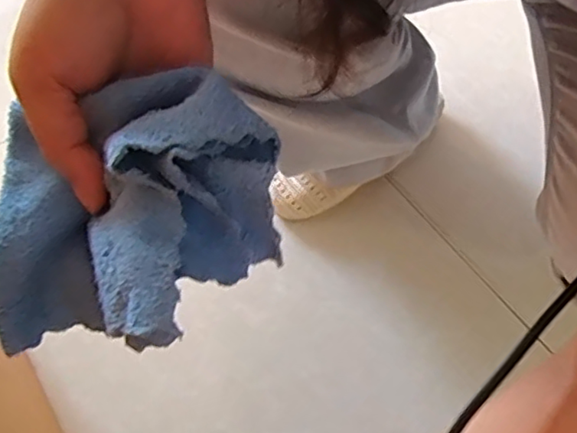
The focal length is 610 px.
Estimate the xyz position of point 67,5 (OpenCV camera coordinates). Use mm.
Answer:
(-83, -79, 229)

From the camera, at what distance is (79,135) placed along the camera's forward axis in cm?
24.4

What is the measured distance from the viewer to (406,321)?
1.900 feet

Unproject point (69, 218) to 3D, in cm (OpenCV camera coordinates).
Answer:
(-9.3, 0.1, 25.6)

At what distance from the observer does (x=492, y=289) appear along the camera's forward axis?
1.951 ft

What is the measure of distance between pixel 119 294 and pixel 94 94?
8.1cm

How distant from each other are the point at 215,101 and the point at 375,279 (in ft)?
1.331

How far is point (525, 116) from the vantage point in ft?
2.316

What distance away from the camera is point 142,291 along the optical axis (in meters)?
0.220

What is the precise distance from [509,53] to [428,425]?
0.448 m

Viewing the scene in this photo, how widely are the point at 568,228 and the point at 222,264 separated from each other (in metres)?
0.219

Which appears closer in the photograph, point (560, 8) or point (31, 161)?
point (31, 161)

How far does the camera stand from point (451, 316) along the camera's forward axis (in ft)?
1.904

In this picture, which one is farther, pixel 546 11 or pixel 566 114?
pixel 546 11

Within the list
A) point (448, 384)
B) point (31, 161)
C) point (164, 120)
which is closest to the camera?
point (164, 120)

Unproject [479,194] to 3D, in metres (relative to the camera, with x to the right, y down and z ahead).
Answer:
(0.214, -0.024, 0.677)

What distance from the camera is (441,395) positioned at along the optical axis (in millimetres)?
527

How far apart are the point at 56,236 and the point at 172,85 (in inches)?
3.15

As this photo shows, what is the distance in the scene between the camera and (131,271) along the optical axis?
22.3cm

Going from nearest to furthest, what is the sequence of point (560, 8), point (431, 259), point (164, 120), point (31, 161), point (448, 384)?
point (164, 120)
point (31, 161)
point (560, 8)
point (448, 384)
point (431, 259)

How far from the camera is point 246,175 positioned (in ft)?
0.750

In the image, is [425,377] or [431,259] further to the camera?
[431,259]

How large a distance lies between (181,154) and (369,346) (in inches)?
15.55
